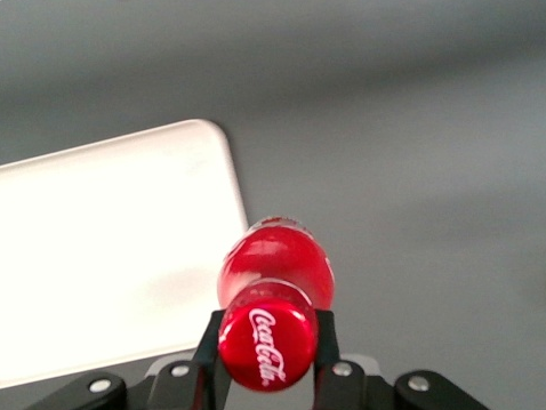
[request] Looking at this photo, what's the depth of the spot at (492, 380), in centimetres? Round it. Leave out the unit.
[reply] 53
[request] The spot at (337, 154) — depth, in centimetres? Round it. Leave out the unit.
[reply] 51
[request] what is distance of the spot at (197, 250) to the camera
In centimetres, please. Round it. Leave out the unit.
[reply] 53
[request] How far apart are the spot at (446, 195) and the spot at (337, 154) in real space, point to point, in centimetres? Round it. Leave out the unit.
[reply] 14
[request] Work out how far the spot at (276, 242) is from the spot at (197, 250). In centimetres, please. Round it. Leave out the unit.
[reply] 38
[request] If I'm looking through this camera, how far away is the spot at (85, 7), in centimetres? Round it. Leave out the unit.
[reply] 50
